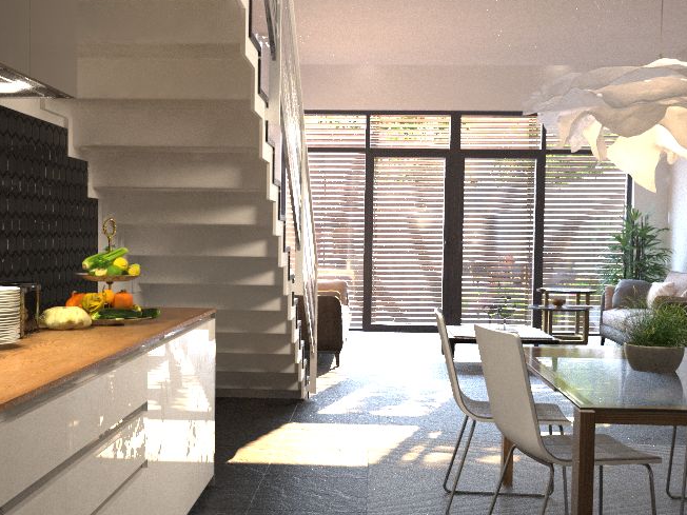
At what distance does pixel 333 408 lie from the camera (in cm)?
677

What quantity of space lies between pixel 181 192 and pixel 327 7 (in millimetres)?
4672

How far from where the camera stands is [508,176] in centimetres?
1231

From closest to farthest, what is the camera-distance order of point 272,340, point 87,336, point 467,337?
point 87,336 < point 272,340 < point 467,337

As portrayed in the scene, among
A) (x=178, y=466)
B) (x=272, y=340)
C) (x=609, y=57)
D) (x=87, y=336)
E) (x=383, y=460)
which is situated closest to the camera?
(x=87, y=336)

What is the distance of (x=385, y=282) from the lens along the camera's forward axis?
12397 millimetres

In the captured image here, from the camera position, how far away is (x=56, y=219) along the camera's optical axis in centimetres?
400

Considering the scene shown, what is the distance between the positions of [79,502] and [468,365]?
22.9 ft

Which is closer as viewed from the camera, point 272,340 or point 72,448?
point 72,448

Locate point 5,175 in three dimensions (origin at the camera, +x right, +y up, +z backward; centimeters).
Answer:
(-126, 31, -345)

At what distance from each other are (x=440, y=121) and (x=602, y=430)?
6.83 meters

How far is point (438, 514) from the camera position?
165 inches

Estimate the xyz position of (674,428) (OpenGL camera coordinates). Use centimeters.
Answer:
(158, -82, -449)

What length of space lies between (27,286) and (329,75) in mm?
9314

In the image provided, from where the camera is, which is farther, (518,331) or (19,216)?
(518,331)

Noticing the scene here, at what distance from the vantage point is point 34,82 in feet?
9.41

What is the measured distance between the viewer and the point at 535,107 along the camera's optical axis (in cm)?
375

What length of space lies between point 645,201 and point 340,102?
13.5 feet

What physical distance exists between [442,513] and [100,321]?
5.78 ft

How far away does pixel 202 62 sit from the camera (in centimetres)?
387

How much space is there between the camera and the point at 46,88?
9.81ft

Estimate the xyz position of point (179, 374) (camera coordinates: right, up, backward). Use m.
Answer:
(-0.66, -0.47, -3.76)

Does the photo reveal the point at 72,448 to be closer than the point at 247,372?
Yes
